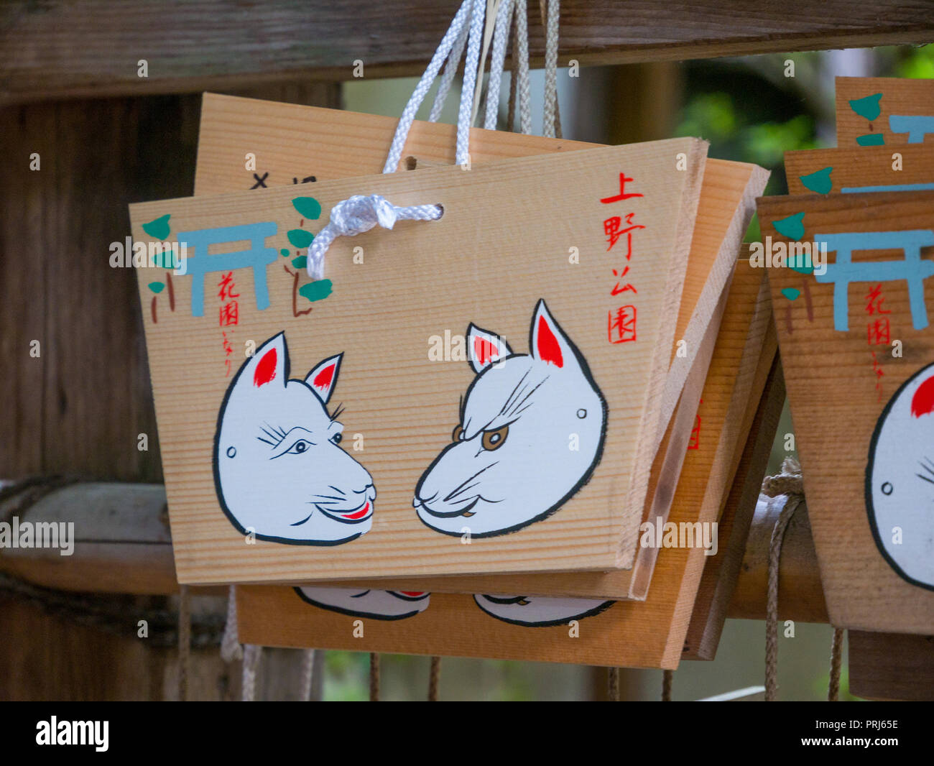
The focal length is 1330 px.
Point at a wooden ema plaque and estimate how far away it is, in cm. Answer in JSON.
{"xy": [429, 141], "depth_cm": 34.5}
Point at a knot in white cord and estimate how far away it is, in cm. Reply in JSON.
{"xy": [361, 223], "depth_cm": 32.8}
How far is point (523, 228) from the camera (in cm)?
31.7
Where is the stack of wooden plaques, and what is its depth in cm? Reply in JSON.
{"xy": [444, 328], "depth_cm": 32.2}
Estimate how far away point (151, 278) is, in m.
0.355
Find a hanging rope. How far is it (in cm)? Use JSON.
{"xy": [775, 555], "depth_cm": 34.6}
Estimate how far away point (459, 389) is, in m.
0.320
